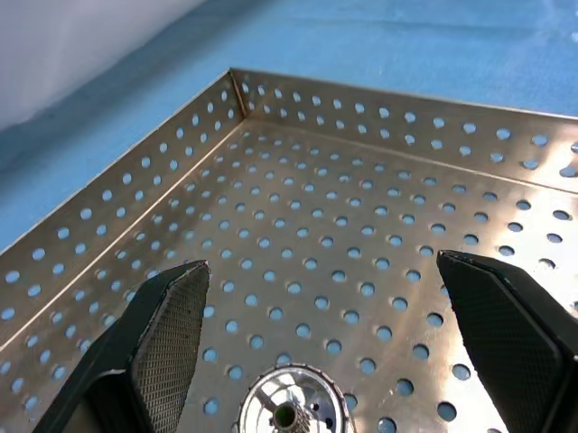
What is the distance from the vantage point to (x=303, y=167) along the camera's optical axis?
277 millimetres

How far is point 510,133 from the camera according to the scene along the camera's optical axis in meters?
0.208

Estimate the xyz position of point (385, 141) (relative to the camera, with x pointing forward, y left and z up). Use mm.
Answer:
(259, -68, 56)

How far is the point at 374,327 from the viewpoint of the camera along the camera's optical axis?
18.4 cm

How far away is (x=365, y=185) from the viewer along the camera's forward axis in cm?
25.0

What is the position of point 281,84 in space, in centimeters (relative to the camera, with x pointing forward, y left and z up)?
(28.7, 0.8, 10.7)

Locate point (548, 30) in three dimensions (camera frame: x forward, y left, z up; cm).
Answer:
(33.3, -24.0, 17.6)

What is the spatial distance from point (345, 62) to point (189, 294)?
353 millimetres

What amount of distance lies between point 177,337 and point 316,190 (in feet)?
0.615

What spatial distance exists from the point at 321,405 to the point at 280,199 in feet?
0.458

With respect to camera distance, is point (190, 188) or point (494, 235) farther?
point (190, 188)

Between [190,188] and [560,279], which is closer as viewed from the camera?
[560,279]

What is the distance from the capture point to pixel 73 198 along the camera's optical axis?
9.36 inches

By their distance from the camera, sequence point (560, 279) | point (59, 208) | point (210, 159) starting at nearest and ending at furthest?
point (560, 279) → point (59, 208) → point (210, 159)

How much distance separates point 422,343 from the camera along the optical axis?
0.569 feet

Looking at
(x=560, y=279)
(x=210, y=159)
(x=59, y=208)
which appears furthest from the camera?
(x=210, y=159)

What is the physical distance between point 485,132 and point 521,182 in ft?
0.128

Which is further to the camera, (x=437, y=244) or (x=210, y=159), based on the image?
(x=210, y=159)

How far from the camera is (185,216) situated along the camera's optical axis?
26.7 centimetres

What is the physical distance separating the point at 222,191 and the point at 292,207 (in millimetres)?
60

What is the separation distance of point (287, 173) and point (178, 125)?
0.096 m

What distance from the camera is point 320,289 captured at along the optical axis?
20.5 centimetres

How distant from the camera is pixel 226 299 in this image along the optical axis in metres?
0.215
